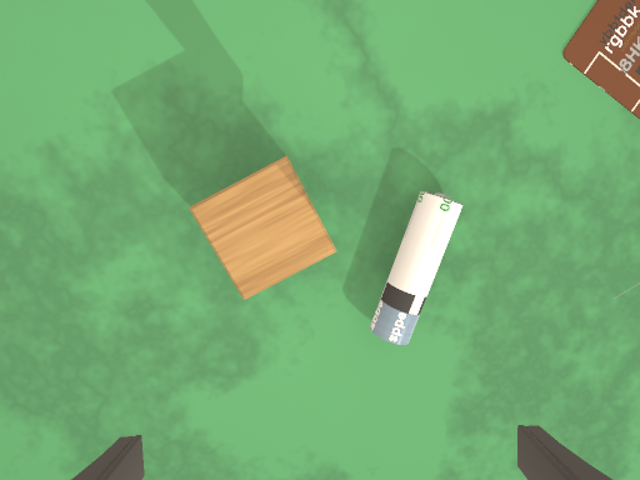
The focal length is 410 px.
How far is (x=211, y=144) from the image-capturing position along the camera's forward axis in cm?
17.0

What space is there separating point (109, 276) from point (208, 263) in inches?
1.68

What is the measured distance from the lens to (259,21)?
162mm

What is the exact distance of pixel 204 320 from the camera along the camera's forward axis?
0.606 feet

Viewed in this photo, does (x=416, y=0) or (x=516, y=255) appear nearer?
(x=416, y=0)

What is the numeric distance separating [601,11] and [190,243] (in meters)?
0.20

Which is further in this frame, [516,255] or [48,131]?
[516,255]

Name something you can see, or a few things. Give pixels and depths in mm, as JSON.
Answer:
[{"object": "battery", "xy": [415, 266], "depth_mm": 169}, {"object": "block", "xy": [264, 228], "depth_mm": 141}]

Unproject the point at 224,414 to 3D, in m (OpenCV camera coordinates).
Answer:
(-0.046, 0.083, 0.195)

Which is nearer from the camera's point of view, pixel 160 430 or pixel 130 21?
pixel 130 21

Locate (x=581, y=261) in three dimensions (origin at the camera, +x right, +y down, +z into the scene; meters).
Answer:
(0.124, 0.010, 0.193)

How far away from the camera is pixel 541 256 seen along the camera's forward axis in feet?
0.63

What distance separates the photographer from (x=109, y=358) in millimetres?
185

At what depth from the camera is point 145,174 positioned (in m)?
0.17

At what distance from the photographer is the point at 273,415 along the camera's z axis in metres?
0.20

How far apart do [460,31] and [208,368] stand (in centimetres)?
18.4

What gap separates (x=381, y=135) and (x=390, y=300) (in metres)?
0.07

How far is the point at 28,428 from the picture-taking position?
0.19 m
